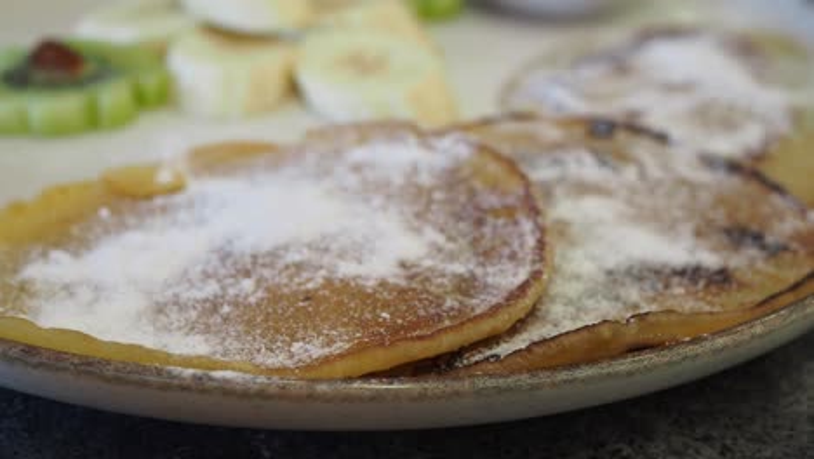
- Not the pixel distance, the real one: how far is the banana slice at (373, 79) from pixel (503, 228), in centimetres?
- 10.0cm
- How far is pixel (42, 207) from pixel (430, 343), in centimetres?
- 7.6cm
- Along the viewing direction, how far away is the banana slice at (373, 79), in centimetres?
- 34.3cm
